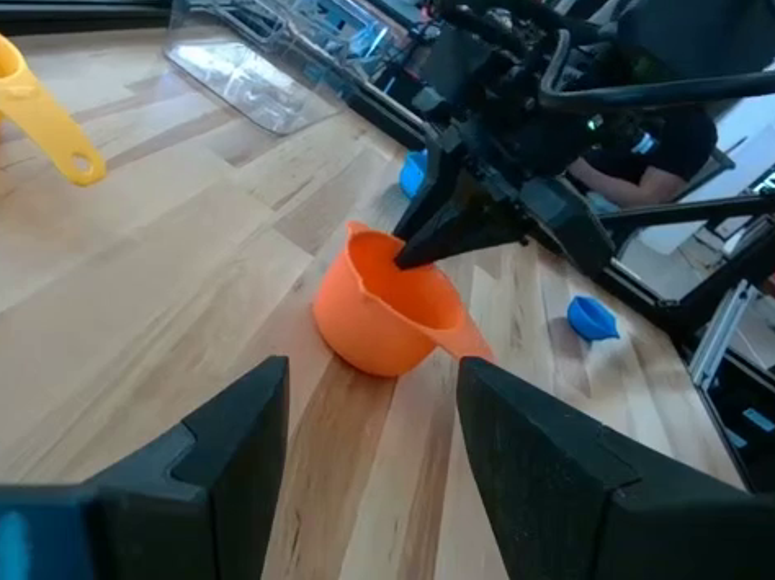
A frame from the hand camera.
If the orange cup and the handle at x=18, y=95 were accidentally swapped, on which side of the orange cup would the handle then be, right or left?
Right.
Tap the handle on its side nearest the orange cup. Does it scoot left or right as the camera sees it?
Left.
